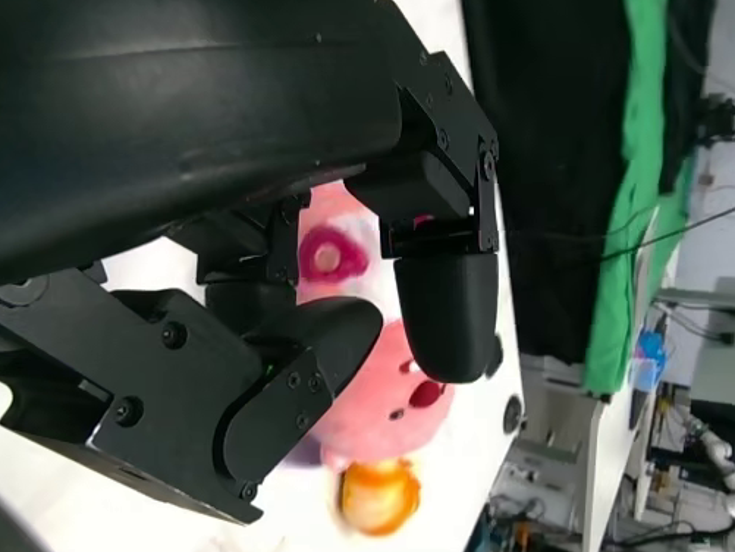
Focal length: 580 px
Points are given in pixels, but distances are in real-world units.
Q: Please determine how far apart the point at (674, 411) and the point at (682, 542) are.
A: 60.5cm
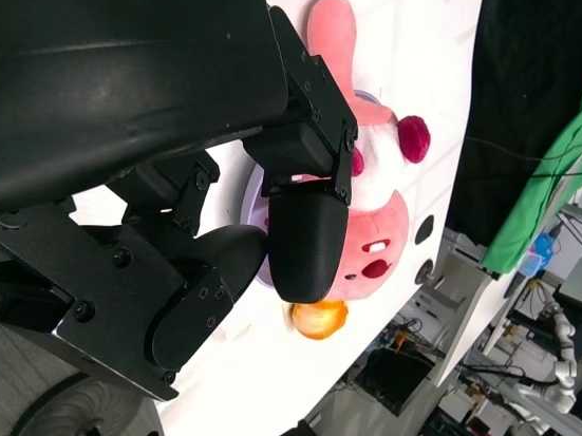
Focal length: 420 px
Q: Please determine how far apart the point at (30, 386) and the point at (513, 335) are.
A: 463.2cm
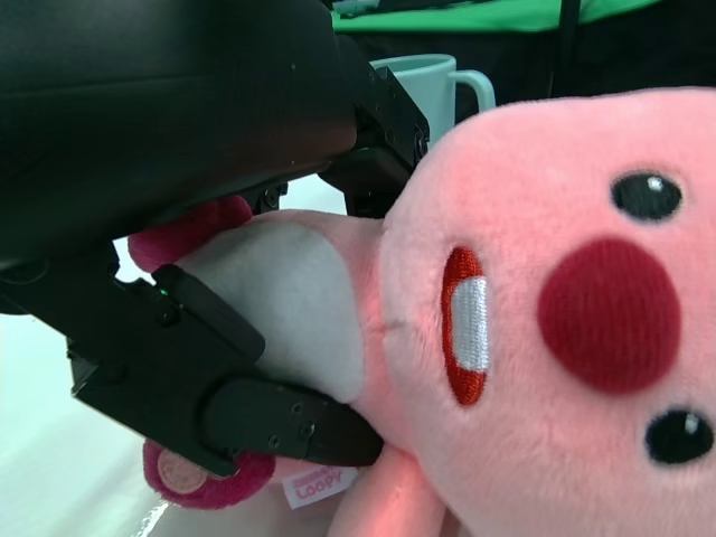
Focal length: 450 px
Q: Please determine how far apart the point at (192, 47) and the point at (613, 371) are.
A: 7.5cm
